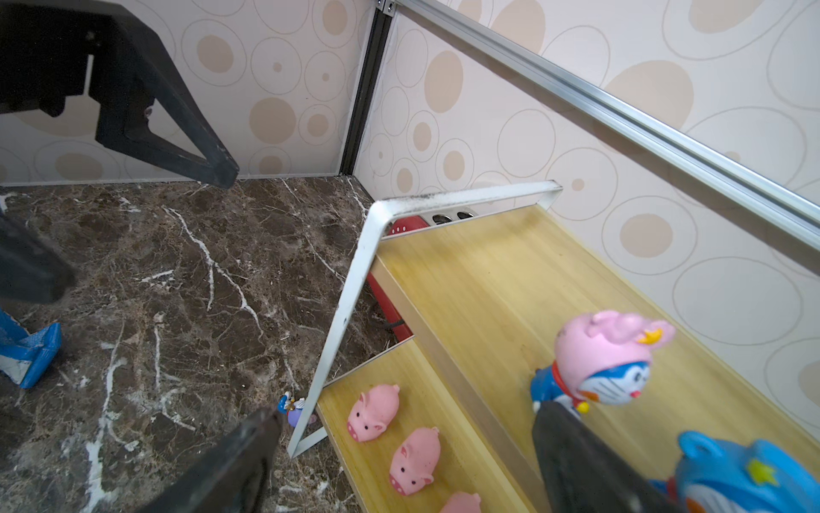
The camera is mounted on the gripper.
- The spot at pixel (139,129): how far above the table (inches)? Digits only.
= 12.3
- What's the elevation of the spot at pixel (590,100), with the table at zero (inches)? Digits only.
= 16.3
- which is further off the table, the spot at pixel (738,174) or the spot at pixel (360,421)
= spot at pixel (738,174)
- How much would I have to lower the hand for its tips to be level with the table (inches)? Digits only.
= 13.1
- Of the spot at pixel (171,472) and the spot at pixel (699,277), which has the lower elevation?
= spot at pixel (171,472)
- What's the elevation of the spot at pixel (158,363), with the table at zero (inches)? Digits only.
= 0.0
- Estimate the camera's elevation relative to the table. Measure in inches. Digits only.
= 16.8
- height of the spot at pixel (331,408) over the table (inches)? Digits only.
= 6.3
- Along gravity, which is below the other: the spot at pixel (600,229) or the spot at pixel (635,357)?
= spot at pixel (600,229)
